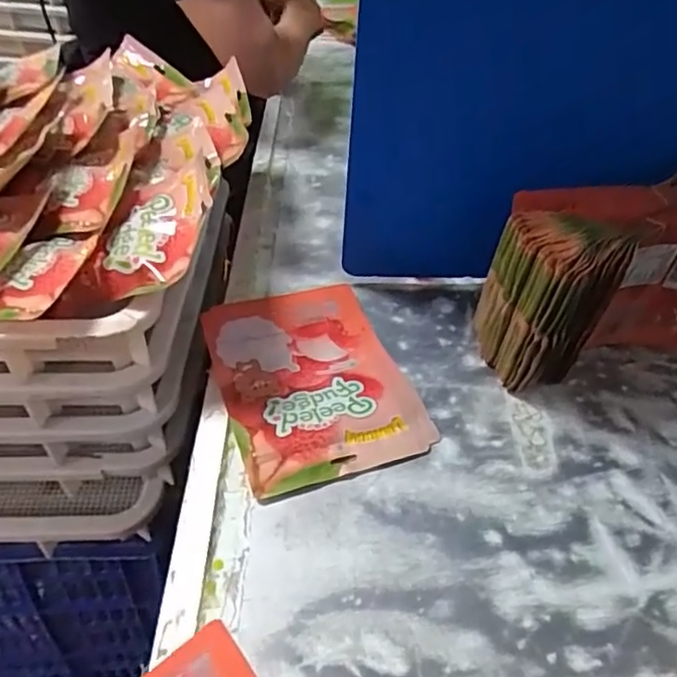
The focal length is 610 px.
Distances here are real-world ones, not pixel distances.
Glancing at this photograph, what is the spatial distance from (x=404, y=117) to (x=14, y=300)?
38.2 cm

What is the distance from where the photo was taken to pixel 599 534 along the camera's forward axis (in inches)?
18.65

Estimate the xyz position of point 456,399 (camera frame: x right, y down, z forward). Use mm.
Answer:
(113, 58, 575)

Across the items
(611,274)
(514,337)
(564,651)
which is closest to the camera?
(564,651)

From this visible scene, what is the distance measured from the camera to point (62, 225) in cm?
57.3

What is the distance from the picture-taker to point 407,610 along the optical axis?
42.7cm

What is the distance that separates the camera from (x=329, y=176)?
0.901m

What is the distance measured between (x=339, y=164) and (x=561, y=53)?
1.501ft

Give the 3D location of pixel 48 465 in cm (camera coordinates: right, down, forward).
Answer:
(-28.5, 12.4, 62.4)

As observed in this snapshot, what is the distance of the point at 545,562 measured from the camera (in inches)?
17.95

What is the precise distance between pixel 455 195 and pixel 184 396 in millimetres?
366

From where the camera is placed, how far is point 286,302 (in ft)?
2.157

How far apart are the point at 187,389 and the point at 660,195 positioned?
0.516 meters

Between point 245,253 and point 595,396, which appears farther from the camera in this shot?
point 245,253

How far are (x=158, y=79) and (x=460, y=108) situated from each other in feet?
1.382

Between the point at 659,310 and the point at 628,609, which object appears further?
the point at 659,310

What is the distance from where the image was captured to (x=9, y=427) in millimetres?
578

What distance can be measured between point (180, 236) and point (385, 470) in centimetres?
26.2

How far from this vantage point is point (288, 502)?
1.598 feet

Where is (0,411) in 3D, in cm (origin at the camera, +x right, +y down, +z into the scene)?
(-31.4, 6.8, 59.2)

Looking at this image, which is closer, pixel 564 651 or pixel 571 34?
pixel 564 651

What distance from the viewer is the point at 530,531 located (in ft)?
1.558

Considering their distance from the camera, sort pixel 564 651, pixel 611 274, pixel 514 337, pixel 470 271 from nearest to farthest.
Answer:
pixel 564 651 < pixel 611 274 < pixel 514 337 < pixel 470 271
